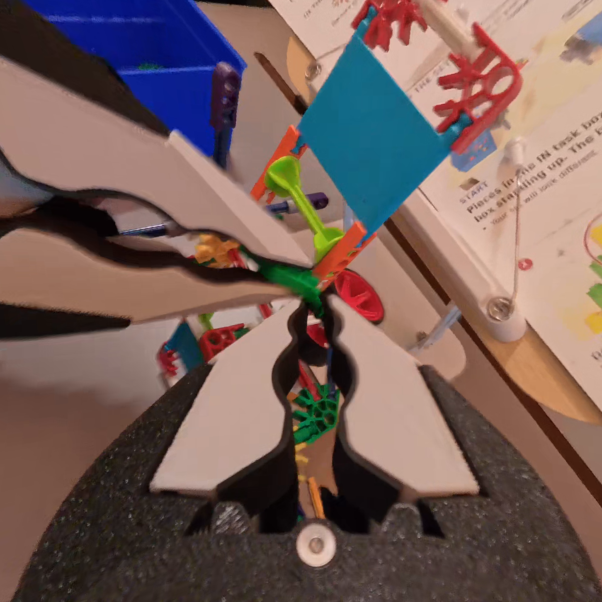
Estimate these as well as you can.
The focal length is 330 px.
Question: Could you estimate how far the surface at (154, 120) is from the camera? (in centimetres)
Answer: 10.0 centimetres

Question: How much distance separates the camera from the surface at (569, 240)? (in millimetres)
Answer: 161 millimetres

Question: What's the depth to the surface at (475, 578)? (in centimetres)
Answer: 4.3 centimetres

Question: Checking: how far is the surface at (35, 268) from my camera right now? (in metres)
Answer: 0.105 metres

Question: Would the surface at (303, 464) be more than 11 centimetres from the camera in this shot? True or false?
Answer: true

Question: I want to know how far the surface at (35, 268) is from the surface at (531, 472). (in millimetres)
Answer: 139 millimetres

